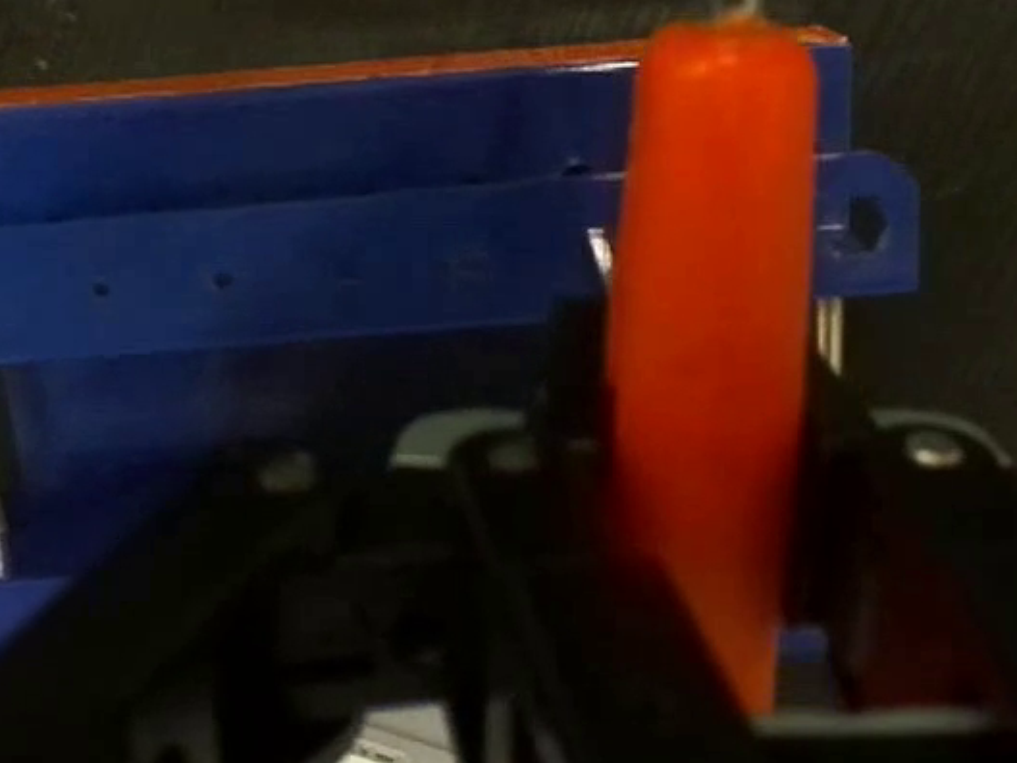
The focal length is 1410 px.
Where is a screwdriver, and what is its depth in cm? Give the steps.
Location: (713, 226)
Edges: (619, 233), (812, 245)
Apparent size = sqrt((812 - 619)^2 + (245 - 233)^2) = 193 px
Real size ≈ 1.9 cm
Depth = focal length * real size / apparent size = 1410 * 1.9 / 193 = 13.9 cm
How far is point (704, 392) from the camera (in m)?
0.143
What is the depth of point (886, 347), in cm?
35.3
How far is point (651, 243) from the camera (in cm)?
14.4
